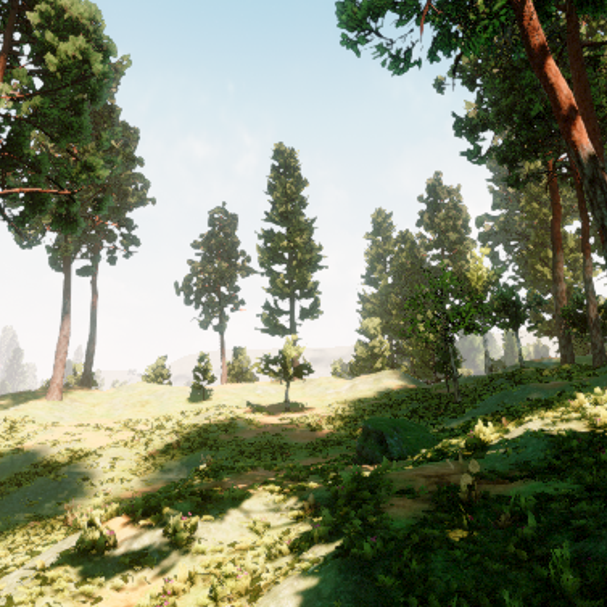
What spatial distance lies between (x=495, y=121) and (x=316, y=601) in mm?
33080

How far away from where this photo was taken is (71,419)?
3752cm

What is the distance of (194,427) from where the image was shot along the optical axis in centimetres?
3067

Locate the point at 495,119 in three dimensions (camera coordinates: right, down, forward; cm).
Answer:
(1325, -1269, 3330)

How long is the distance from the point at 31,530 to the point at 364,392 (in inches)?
1001

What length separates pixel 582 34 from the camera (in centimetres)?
2812

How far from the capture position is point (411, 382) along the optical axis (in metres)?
42.7

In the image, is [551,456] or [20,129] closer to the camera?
[551,456]

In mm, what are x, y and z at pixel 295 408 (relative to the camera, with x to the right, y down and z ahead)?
(-408, 7581, 40295)

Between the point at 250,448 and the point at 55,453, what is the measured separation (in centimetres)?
1061

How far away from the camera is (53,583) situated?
386 inches

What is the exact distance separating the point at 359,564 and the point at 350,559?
227mm

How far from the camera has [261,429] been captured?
30399 millimetres

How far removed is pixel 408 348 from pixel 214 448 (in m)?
39.6

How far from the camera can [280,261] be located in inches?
2019

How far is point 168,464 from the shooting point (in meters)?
25.2

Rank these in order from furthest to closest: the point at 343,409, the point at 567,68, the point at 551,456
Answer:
1. the point at 343,409
2. the point at 567,68
3. the point at 551,456

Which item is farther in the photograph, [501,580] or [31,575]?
[31,575]

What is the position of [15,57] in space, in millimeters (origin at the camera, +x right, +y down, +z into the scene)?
(-10841, -9416, 19189)

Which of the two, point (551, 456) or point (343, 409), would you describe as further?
point (343, 409)

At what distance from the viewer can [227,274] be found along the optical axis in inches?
2308

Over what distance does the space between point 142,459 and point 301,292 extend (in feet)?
90.4

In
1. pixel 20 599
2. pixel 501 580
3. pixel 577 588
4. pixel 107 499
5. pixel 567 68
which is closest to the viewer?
pixel 577 588
